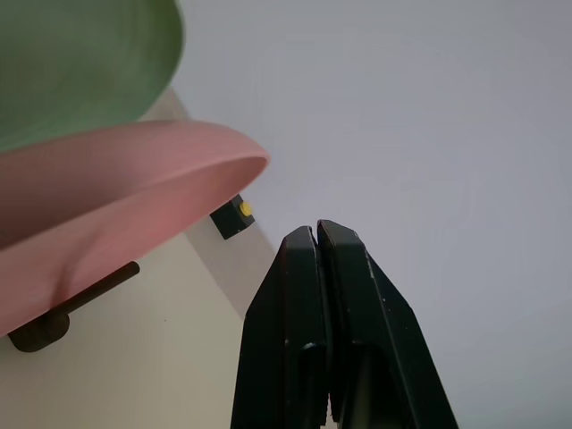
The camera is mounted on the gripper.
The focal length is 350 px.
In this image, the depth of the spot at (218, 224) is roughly 51.7 centimeters.
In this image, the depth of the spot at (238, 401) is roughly 5.5 centimeters.
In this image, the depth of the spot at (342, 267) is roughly 7.0 centimeters.
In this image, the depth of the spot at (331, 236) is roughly 8.0 centimeters.
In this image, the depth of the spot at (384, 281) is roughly 6.9 centimeters.
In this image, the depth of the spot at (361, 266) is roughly 7.0 centimeters.
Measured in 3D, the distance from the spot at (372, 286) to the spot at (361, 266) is 0.5 centimeters.
